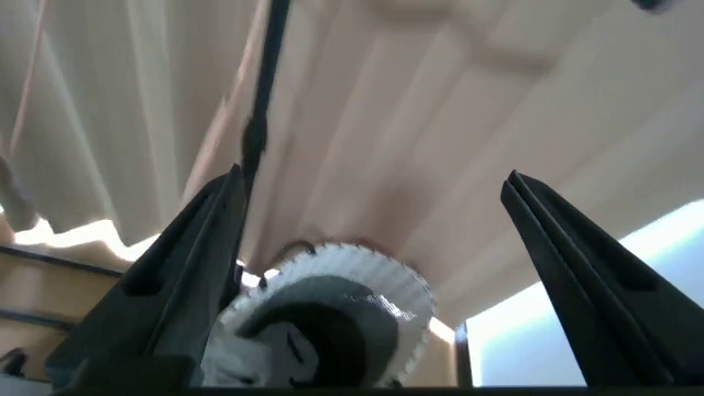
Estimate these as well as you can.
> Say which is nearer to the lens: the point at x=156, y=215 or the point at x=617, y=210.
the point at x=617, y=210
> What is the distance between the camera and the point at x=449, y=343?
roughly 132.0 cm
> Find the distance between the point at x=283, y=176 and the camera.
roughly 78.0 cm
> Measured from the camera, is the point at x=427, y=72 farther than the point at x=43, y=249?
no
